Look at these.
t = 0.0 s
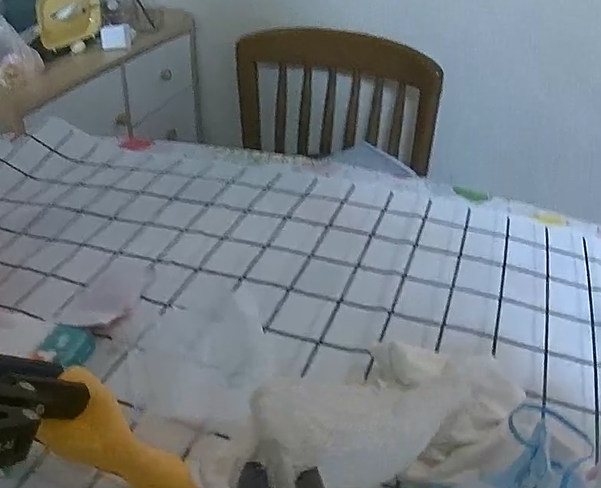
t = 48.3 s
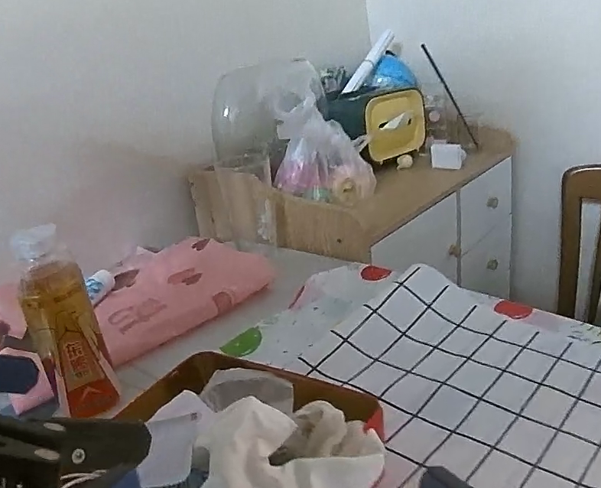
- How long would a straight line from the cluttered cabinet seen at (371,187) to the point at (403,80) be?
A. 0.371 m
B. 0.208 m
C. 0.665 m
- A
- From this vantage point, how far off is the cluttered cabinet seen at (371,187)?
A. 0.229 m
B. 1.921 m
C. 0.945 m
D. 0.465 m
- C
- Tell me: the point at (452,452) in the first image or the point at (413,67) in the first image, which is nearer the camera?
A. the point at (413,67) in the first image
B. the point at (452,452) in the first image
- B
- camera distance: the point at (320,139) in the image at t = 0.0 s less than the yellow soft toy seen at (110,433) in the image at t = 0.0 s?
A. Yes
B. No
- B
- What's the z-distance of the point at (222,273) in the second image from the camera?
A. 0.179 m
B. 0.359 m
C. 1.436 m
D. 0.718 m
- D
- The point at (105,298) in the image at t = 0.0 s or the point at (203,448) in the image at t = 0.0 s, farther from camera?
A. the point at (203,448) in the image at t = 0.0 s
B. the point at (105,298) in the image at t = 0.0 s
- B
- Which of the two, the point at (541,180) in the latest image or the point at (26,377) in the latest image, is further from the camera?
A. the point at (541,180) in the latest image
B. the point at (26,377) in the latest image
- A
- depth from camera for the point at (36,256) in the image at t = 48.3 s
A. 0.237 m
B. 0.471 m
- B
